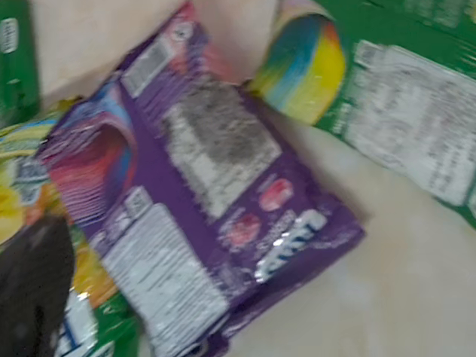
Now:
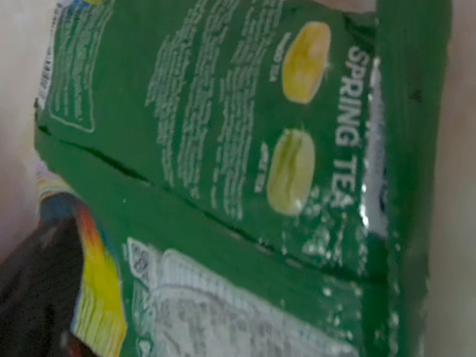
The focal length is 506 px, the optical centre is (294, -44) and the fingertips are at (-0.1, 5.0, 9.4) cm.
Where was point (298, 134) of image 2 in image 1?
out of view
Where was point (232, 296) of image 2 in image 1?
[431, 68]
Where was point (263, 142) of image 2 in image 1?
out of view
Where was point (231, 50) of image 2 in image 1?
out of view
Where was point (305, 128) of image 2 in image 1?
out of view
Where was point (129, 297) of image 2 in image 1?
[347, 76]
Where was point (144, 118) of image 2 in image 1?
out of view
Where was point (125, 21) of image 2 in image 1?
out of view
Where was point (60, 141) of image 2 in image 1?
out of view
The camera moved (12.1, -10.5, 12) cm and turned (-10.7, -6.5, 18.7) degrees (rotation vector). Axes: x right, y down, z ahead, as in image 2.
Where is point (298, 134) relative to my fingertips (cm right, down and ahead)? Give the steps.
Same point in image 1: out of view, so can't triangulate
Depth by eye ≈ 11.9 cm
Right of the camera ≈ 0.1 cm
Down from the camera ≈ 3.9 cm
From the fingertips = (right, down, depth) - fingertips = (0.1, 3.9, 11.9) - (-0.1, 5.0, 9.4) = (0.2, -1.1, 2.5) cm
Between the fingers? no
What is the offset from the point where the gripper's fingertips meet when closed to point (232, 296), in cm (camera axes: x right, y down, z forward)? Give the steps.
Same point in image 1: (431, 68)
Lens distortion: small
With the camera's turn undone = (431, 68) rotated by (10.7, 6.5, -18.7) degrees = (506, -84)
Shift in y = -84 - 296 = -380 px
Pixels from centre = -84 - (-44) = -40 px
Depth = (focal length · move down - pixels from centre · move ahead) / shift = (506 · (-10.5) - (-40) · 12) / (-380) = (-5313 - (-480)) / (-380) = -4833 / (-380) = 12.7 cm
Right of the camera ≈ -1.6 cm
Down from the camera ≈ 8.0 cm
From the fingertips = (right, down, depth) - fingertips = (-1.6, 8.0, 12.7) - (-0.1, 5.0, 9.4) = (-1.5, 3.0, 3.3) cm
Between the fingers? no
